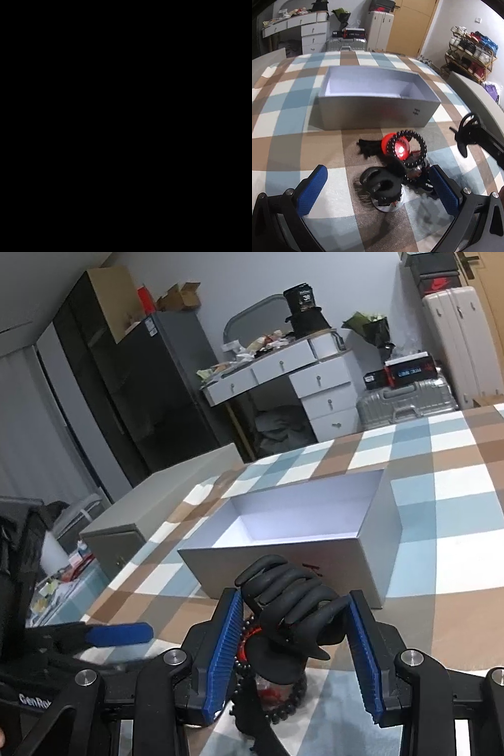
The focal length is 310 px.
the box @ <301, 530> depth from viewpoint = 0.32 m
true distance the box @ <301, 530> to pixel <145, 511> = 0.40 m
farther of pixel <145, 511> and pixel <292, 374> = pixel <292, 374>
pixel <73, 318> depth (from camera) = 2.18 m
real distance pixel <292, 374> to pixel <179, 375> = 0.81 m
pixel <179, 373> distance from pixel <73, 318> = 1.51 m
